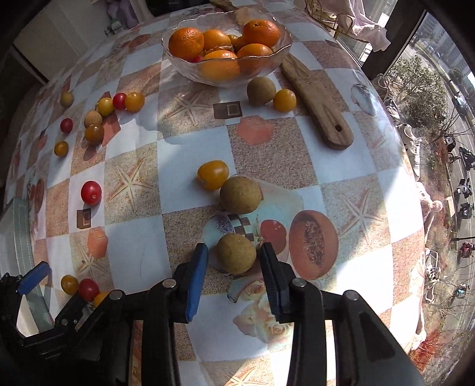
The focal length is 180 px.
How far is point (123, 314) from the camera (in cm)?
5.7
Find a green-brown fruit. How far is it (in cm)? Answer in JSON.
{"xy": [234, 251], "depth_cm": 10.9}
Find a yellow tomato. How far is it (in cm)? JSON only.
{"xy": [213, 173], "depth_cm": 12.2}
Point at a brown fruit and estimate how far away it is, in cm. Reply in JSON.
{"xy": [94, 133], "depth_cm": 13.8}
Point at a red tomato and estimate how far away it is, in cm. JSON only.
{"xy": [91, 192], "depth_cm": 12.7}
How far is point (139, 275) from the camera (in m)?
0.129
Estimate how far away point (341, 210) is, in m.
0.129
